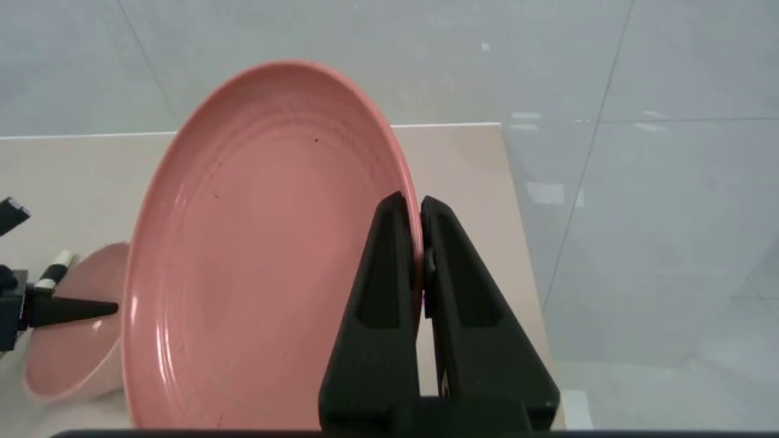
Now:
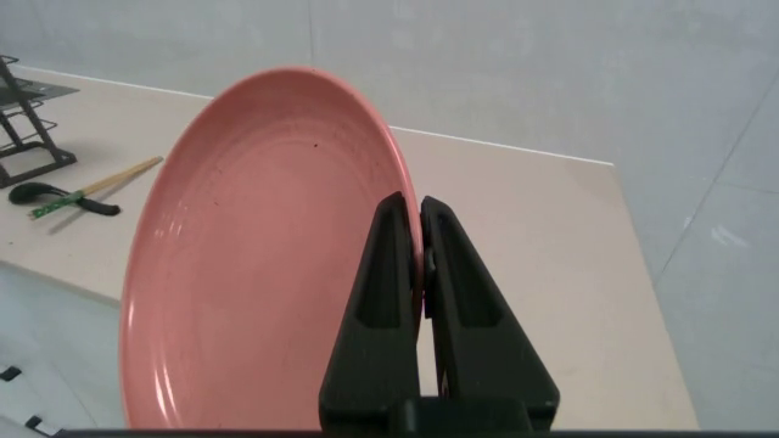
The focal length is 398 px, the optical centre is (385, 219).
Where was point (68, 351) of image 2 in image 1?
out of view
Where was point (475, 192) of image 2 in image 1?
hidden
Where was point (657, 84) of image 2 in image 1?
[524, 27]
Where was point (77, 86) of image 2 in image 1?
out of view
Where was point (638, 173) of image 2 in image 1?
[529, 122]
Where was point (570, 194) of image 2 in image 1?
[455, 171]
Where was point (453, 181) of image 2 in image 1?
hidden
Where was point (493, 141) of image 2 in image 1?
hidden
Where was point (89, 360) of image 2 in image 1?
out of view
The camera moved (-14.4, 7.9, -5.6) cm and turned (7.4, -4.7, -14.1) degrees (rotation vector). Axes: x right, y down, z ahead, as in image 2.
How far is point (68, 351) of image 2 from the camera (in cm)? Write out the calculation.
Same point in image 1: out of view, so can't triangulate
Depth by eye ≈ 56.9 cm
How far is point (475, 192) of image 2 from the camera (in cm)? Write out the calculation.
Same point in image 1: hidden, so can't triangulate
Depth by eye ≈ 63.9 cm
